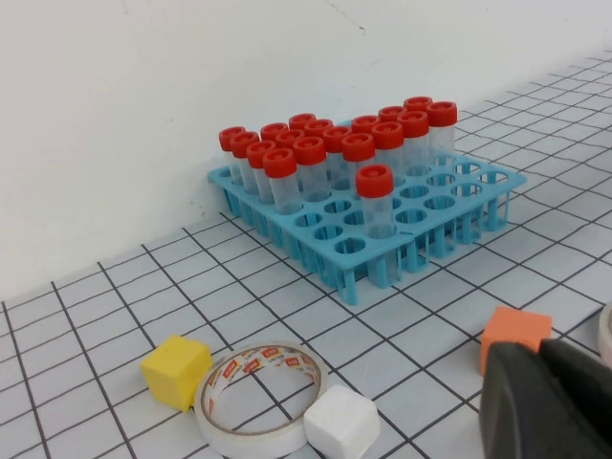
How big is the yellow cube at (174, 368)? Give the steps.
True size ≈ 4.8 cm
Opposite edges: (158, 400), (189, 340)
Size in pixels = √((189 − 158)² + (400 − 340)²) = 68 px
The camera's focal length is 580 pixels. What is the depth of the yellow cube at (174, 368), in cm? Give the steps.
Depth = focal length × true size ÷ size in pixels = 580 × 4.8 ÷ 68 = 40.9 cm
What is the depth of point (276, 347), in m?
0.43
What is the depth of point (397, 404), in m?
0.38
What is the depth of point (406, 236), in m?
0.48
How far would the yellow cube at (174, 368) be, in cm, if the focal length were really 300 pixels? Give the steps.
Depth = focal length × true size ÷ size in pixels = 300 × 4.8 ÷ 68 = 21.2 cm
